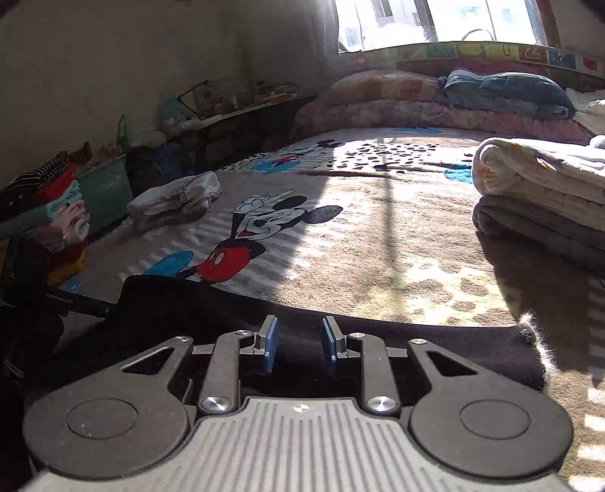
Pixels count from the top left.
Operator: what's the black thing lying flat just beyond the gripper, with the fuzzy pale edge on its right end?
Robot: it looks like a piece of dark cloth or a garment laid out flat.
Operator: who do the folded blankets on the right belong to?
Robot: i can't tell who owns them from a photo.
Operator: how far away is the cluttered table seen at (241, 113) from the camera in this shot
Tell me briefly.
Robot: Roughly 1447 mm.
Operator: Estimate how far the crumpled pale garment seen at (178, 202) lies from the cluttered table seen at (241, 113) in the physical scene. Tell me briefly.
Robot: Roughly 1095 mm in a straight line.
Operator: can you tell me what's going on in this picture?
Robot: a two-fingered gripper is held over a sunlit bed with a cartoon-print cover, with folded clothes and bedding around it and a cluttered table by the wall.
